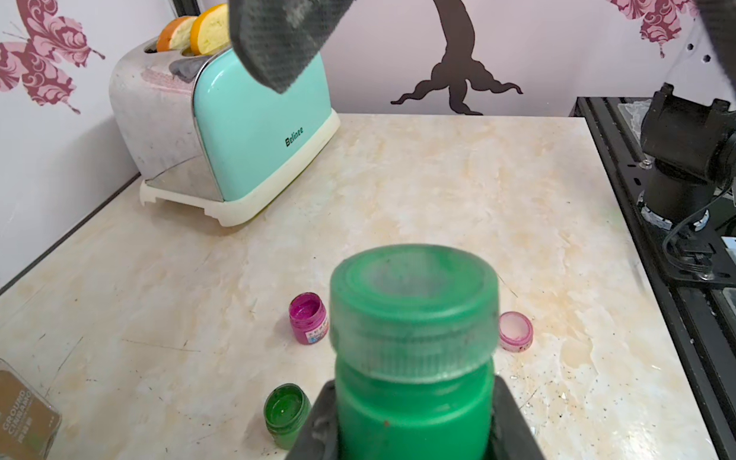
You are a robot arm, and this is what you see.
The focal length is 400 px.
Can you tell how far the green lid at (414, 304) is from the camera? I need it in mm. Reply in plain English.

The estimated depth of the green lid at (414, 304) from the camera is 72 millimetres.

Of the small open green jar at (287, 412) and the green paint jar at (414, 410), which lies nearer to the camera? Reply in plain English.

Depth-wise, of the small open green jar at (287, 412) and the green paint jar at (414, 410), the nearer is the green paint jar.

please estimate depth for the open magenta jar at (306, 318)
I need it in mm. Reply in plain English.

Along the camera's viewing axis, the open magenta jar at (306, 318) is 398 millimetres out.

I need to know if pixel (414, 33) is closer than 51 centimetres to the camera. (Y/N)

N

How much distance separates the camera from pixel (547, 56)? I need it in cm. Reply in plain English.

The depth of pixel (547, 56) is 67 centimetres.

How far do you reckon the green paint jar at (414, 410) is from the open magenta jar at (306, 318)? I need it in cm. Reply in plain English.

The distance of the green paint jar at (414, 410) from the open magenta jar at (306, 318) is about 34 centimetres.

